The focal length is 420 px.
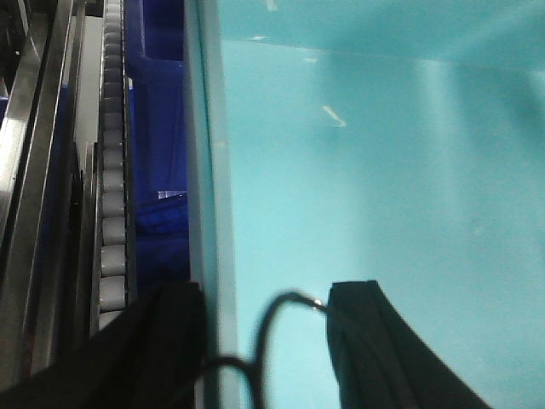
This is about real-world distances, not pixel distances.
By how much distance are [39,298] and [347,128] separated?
0.299m

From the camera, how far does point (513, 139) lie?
27.0cm

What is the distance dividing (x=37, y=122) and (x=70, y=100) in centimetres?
7.5

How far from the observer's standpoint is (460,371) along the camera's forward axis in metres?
0.223

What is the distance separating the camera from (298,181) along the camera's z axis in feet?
0.742

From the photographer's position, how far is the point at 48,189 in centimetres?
42.2

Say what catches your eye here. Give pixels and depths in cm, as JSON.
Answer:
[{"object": "pale blue bin", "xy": [383, 169], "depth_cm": 23.5}]

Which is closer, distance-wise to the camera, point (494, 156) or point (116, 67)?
point (494, 156)

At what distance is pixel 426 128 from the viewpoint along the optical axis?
0.251m

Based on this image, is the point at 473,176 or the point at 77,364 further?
the point at 473,176

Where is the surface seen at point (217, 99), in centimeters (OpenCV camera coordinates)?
(-1.6, -3.3, 15.6)

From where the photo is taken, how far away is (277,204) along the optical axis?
0.229 m

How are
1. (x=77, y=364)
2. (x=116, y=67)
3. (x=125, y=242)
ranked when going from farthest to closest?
(x=116, y=67) > (x=125, y=242) > (x=77, y=364)

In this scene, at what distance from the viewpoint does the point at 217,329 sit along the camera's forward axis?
0.364 ft

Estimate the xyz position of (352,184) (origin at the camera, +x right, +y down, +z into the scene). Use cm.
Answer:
(5.0, -0.2, 23.0)

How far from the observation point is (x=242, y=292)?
9.71 inches

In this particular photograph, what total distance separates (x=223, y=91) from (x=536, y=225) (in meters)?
0.218

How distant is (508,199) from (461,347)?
3.74 inches
